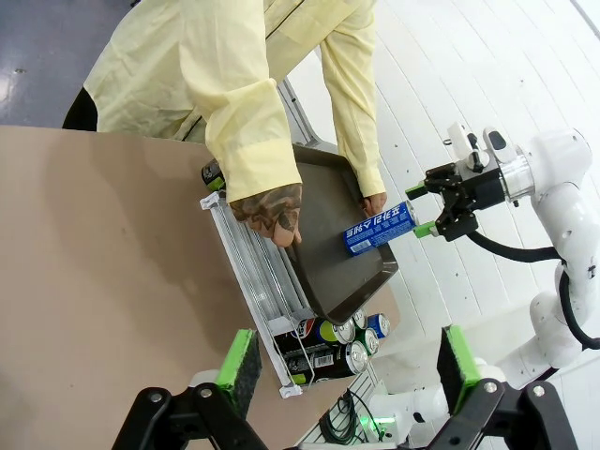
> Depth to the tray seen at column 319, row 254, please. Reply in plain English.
Roughly 529 millimeters.
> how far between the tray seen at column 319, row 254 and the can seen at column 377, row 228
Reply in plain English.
Close to 121 millimeters.
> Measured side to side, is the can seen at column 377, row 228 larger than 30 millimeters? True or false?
True.
